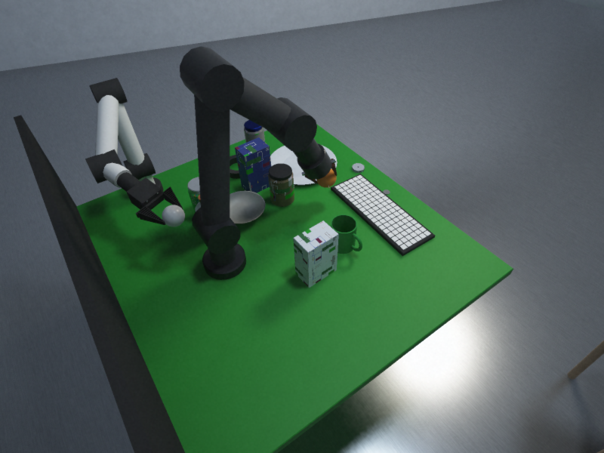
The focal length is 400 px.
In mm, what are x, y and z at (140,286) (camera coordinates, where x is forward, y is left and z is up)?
(1113, 452, -168)

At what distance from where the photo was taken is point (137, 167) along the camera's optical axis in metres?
1.270

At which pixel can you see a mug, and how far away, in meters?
(346, 238), 1.124 meters

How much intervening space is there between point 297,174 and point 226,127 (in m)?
0.599

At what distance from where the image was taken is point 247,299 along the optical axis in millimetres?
1074

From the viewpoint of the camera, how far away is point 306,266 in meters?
1.035

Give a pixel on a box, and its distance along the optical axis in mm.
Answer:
(315,253), 1008 mm

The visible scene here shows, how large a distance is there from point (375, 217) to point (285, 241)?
0.967ft

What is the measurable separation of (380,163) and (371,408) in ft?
4.809

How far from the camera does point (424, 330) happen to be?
997 mm

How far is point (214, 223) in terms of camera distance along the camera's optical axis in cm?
99.3

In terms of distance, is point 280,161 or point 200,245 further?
point 280,161

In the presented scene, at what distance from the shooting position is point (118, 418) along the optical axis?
1453 mm

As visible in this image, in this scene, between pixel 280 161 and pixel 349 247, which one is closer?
pixel 349 247

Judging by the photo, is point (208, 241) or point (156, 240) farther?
point (156, 240)

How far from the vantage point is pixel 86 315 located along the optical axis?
65.7cm

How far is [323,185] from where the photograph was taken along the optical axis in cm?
118.3

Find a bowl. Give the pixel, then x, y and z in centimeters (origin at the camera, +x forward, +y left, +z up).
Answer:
(245, 206), at (132.0, 18.7, 6.7)

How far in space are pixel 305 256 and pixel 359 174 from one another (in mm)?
508

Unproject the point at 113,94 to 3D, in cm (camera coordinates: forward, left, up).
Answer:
(112.5, 53.4, 37.4)
